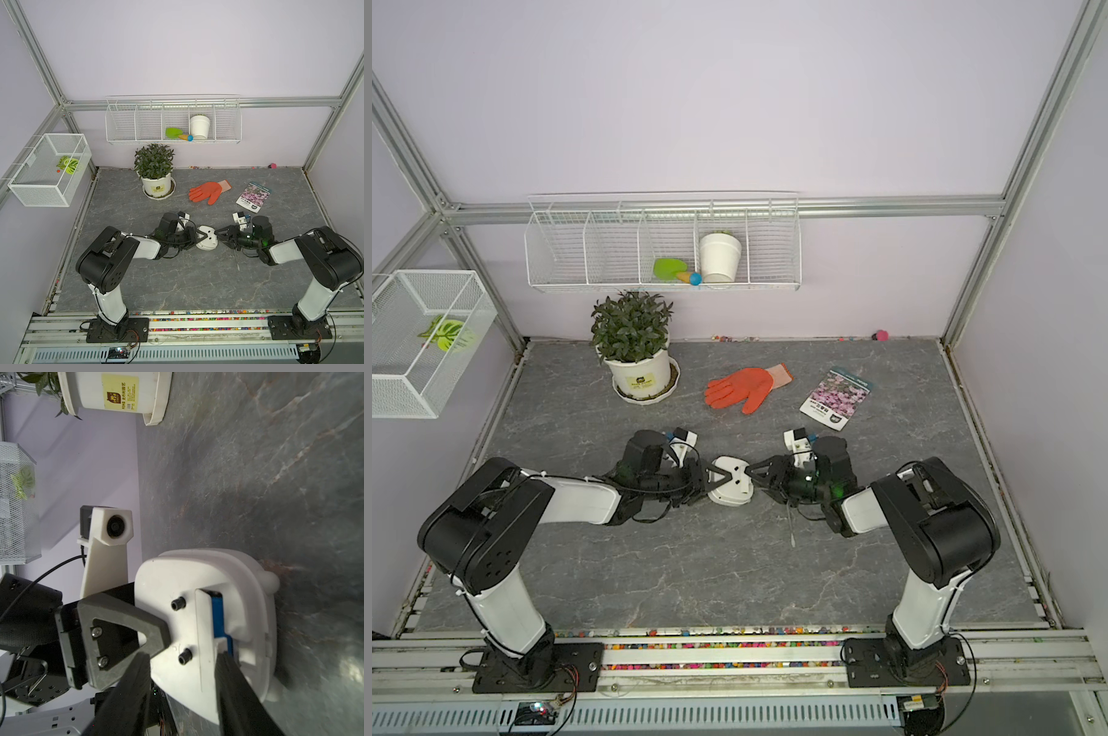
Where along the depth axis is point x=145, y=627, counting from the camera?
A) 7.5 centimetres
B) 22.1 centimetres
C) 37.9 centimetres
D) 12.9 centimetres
D
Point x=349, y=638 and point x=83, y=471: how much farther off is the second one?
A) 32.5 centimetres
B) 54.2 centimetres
B
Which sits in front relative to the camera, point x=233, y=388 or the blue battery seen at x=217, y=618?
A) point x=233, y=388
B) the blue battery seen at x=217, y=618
B
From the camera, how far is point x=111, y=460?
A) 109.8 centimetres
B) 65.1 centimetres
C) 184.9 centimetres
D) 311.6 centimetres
B
